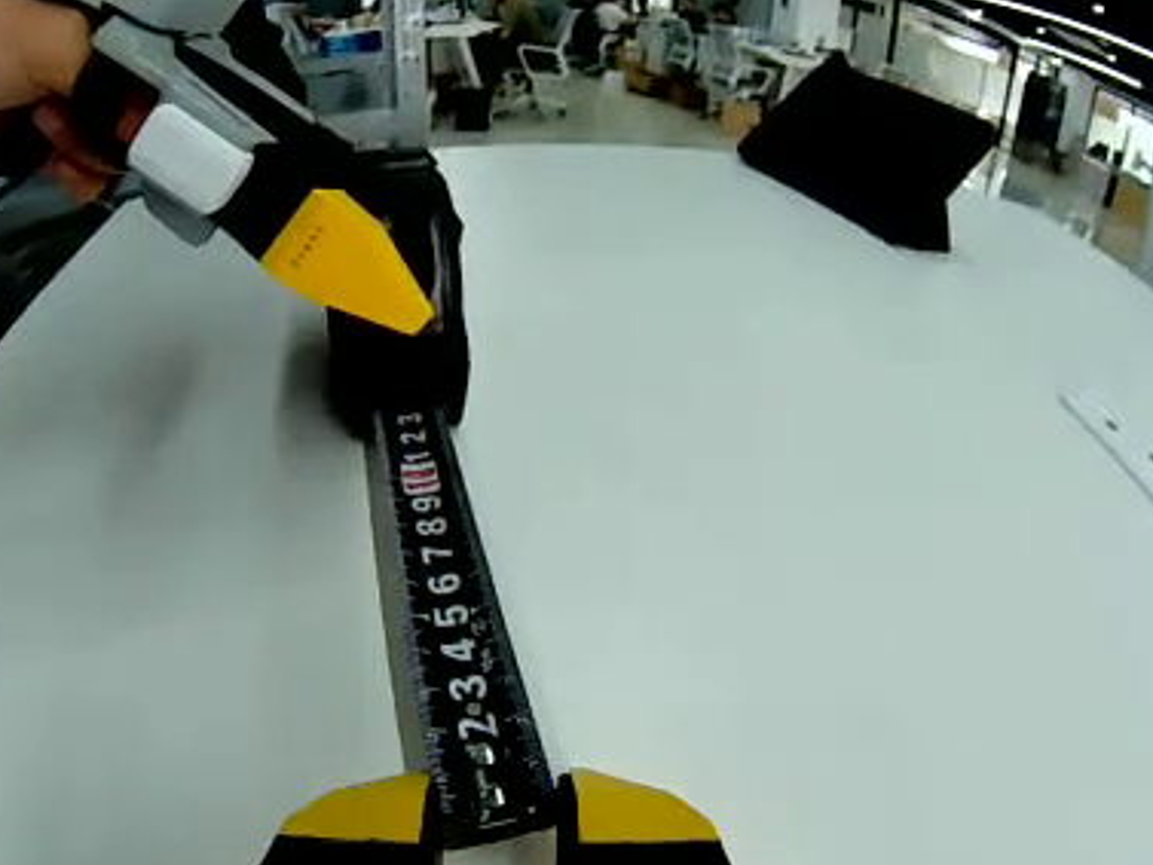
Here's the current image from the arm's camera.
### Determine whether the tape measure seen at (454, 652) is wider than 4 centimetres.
No

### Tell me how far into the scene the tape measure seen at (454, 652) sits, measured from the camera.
About 136 millimetres

